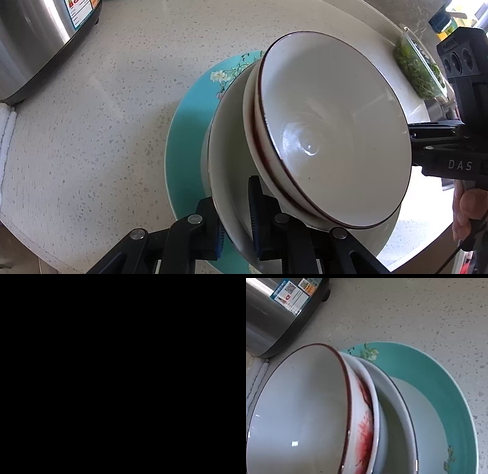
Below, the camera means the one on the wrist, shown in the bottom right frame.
**Question:** Depth reading at the point at (303, 440) (cm)? Reply in plain English.
**Answer:** 15.3 cm.

**Question:** Is the folded white cloth at pixel (248, 388) more than 60 cm from where the picture was taken? Answer yes or no.
**Answer:** no

**Question:** Could you estimate how far the steel cooker at pixel (265, 289) is from the camera (cm)? Reply in plain English.
**Answer:** About 27.5 cm.

**Question:** What depth would a depth sensor at the camera report for the point at (360, 412) (cm)? Reply in plain English.
**Answer:** Estimated at 9.4 cm.

**Question:** Say the depth of the point at (262, 387). Answer in cm. Reply in plain English.
**Answer:** 38.5 cm from the camera.

